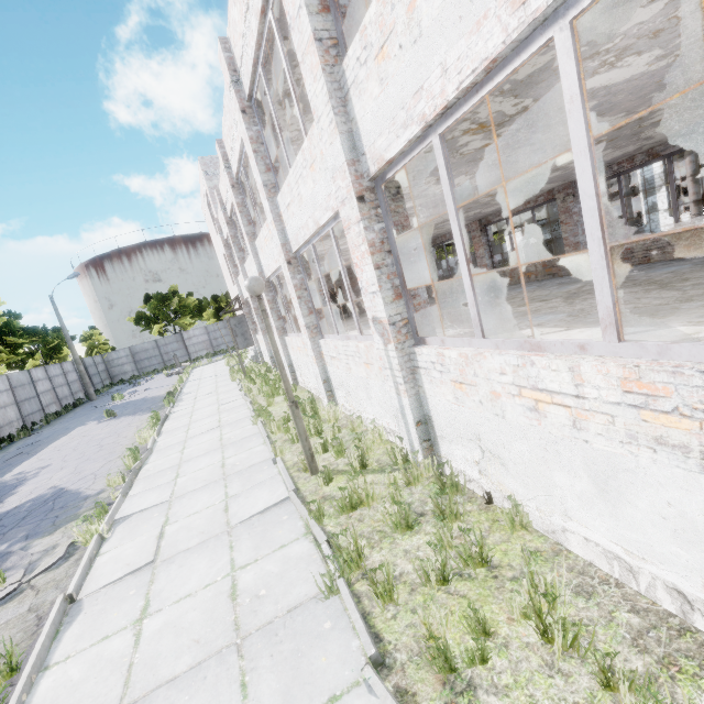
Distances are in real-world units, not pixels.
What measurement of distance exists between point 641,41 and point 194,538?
798cm

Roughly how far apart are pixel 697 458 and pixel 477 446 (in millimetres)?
2133

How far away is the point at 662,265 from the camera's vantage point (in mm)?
9750

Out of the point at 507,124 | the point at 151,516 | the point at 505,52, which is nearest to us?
the point at 505,52

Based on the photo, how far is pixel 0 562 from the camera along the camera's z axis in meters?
5.94

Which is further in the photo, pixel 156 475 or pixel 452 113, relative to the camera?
pixel 156 475

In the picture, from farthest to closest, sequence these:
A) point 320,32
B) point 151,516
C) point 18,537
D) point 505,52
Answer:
point 18,537 > point 151,516 > point 320,32 > point 505,52

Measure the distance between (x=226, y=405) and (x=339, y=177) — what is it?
10.8 m

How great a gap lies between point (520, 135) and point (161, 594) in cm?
800

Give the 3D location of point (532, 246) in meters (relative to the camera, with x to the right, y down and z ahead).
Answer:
(18.57, -10.78, 36.12)

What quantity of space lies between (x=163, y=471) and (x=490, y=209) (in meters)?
13.9

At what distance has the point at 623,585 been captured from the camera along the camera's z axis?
9.27 ft

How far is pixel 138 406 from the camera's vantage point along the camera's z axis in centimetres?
1934

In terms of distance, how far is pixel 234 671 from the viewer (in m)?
3.02

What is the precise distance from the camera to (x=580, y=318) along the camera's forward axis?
6602 mm

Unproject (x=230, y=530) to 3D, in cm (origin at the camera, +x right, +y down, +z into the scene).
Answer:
(-177, 260, 512)

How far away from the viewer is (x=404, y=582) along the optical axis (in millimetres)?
3430

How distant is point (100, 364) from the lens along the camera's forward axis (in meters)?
39.1

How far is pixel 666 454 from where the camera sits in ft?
7.37

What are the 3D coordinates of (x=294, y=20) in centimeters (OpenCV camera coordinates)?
(-73, -418, 444)

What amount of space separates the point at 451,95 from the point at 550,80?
1.80 m

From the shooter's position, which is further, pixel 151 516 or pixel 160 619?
pixel 151 516

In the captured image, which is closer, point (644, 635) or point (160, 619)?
point (644, 635)
